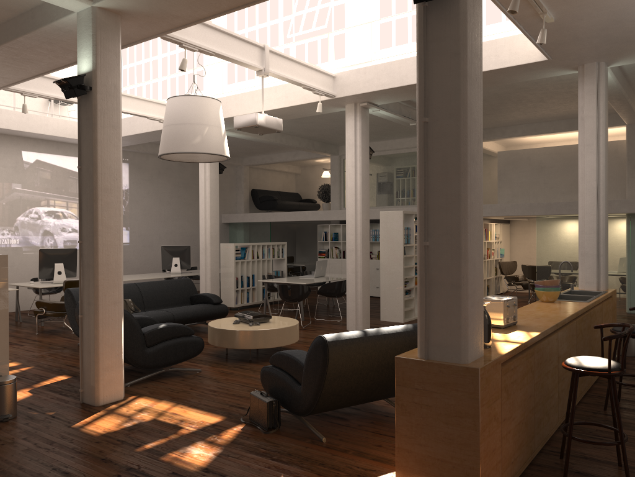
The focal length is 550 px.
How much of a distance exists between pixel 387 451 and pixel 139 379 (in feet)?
13.4

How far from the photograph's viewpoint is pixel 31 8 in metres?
7.70

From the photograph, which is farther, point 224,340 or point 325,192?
point 325,192

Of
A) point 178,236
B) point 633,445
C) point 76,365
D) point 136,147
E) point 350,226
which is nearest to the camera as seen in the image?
point 633,445

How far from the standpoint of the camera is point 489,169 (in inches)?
815

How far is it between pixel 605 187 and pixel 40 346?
10.8 meters

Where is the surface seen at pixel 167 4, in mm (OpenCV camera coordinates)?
(-1853, -2897, 6805)

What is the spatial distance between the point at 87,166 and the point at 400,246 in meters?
8.11

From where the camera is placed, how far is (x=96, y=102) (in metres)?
6.87

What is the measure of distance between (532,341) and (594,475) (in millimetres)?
1243

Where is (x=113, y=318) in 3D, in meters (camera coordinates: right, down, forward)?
(-2.62, 1.03, 7.06)

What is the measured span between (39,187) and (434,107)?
49.5ft

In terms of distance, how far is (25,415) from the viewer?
21.5ft

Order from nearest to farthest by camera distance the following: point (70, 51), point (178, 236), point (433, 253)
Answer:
1. point (433, 253)
2. point (70, 51)
3. point (178, 236)

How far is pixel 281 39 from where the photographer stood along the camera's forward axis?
13802mm

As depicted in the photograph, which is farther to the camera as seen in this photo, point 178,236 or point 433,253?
point 178,236

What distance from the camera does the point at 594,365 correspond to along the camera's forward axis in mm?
4716

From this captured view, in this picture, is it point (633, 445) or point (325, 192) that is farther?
point (325, 192)

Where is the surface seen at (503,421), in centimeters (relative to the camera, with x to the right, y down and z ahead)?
(149, 146, 441)

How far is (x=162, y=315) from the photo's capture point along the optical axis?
1095 centimetres

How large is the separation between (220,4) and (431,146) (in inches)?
157

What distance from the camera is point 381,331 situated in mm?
5840

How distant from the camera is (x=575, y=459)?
17.0 ft
